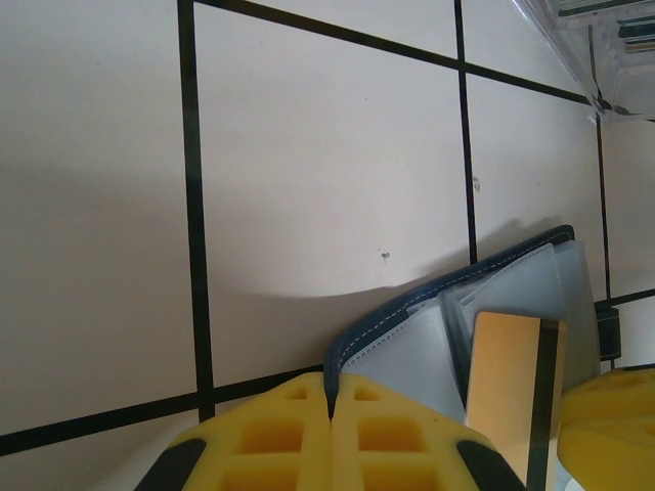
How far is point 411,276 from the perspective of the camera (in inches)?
5.26

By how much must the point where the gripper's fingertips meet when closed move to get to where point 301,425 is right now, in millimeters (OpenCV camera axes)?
(-6, -4, -24)

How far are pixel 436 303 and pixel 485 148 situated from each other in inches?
2.59

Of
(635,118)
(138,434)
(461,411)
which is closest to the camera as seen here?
(138,434)

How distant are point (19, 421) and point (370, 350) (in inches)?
3.28

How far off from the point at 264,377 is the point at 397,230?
0.06 meters

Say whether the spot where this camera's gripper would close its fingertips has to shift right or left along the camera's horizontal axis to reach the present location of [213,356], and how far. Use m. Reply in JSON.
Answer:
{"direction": "left", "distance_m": 0.029}

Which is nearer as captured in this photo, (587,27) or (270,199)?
(270,199)

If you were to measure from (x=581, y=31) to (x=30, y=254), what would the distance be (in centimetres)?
22.9

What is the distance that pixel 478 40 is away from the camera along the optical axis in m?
0.16

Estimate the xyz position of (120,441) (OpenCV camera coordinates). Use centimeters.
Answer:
(-4.5, 4.3, 8.9)

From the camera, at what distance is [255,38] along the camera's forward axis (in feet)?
0.35

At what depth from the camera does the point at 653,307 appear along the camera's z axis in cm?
22.6

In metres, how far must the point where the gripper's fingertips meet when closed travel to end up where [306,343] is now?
0.02

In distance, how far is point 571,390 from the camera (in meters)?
0.16

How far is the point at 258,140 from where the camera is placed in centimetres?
10.8

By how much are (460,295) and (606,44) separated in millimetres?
147

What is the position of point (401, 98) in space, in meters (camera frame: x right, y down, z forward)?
(0.025, -0.050, 0.134)

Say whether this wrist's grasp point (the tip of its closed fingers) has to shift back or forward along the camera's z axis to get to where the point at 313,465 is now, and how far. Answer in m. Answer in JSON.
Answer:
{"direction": "back", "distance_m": 0.037}

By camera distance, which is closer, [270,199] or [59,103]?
[59,103]

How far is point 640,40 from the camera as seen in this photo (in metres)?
0.17

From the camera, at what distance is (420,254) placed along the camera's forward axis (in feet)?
0.45

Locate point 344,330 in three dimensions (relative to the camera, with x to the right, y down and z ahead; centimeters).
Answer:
(0.6, 2.4, 11.9)

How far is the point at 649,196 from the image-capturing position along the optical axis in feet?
0.75

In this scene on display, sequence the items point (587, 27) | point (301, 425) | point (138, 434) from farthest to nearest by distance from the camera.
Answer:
1. point (587, 27)
2. point (138, 434)
3. point (301, 425)

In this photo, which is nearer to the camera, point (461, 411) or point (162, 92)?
point (162, 92)

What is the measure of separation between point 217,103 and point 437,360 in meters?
0.10
